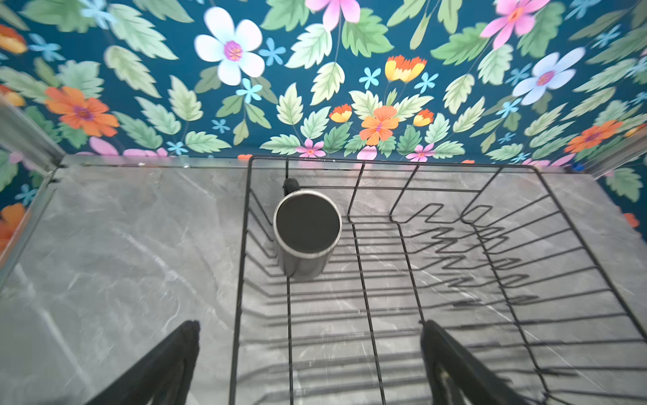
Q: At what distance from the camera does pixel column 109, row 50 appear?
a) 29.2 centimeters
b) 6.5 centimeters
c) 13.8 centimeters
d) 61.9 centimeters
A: a) 29.2 centimeters
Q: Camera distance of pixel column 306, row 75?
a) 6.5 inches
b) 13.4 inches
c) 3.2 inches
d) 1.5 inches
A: b) 13.4 inches
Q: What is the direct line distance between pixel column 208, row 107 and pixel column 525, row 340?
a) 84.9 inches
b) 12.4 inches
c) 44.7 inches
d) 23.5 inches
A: d) 23.5 inches
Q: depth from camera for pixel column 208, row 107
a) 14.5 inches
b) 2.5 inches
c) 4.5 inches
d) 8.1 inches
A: a) 14.5 inches
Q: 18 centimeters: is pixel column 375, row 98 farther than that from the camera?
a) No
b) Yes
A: b) Yes
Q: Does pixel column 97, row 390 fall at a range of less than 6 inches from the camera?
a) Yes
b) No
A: b) No
